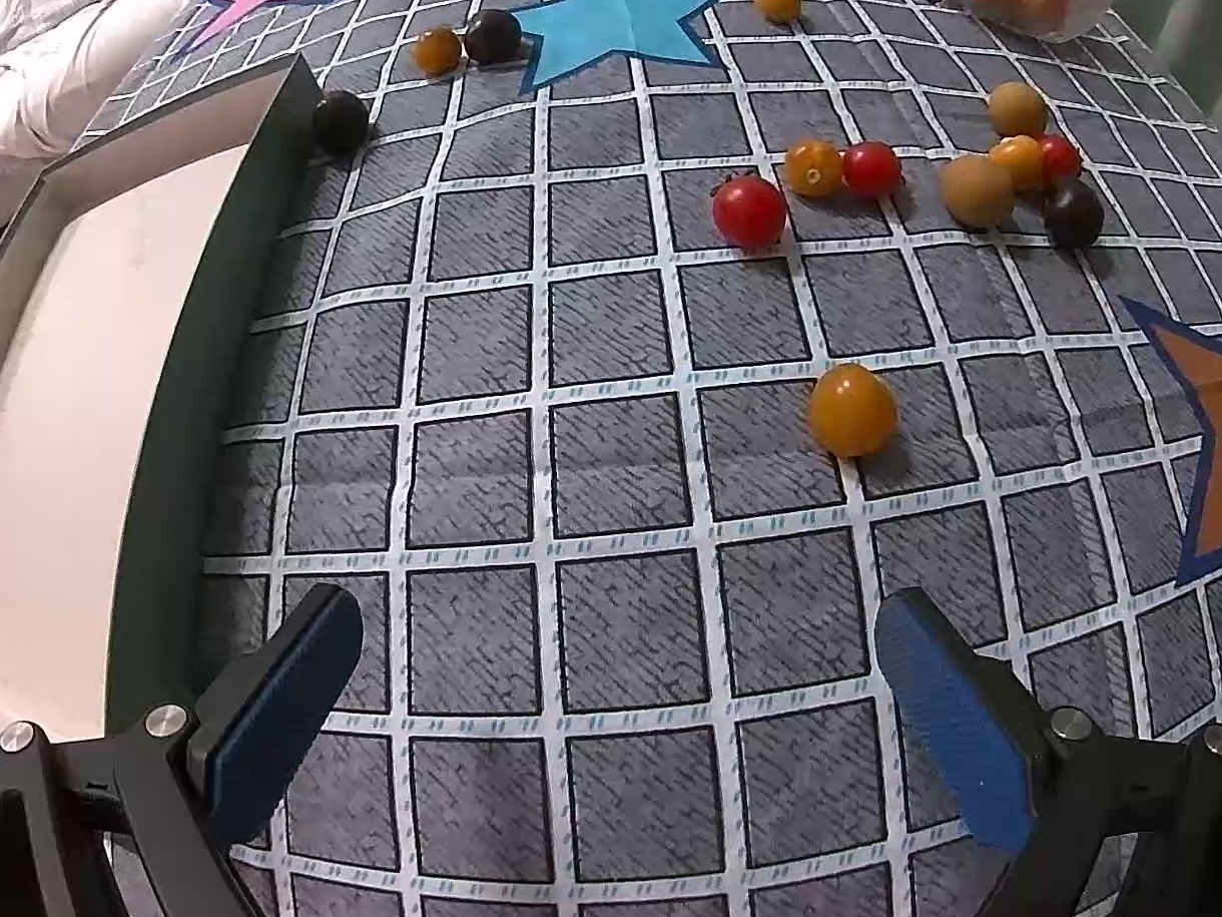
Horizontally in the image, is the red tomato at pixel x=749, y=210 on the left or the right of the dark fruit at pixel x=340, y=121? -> right
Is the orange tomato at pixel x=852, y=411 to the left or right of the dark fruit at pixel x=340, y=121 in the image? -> right
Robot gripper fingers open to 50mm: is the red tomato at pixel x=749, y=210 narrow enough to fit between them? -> Yes
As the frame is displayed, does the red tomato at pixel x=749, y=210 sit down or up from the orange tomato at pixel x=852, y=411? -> up
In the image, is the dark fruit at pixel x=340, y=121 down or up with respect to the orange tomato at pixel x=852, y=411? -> up
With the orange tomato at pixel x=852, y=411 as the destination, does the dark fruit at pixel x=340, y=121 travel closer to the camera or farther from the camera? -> closer
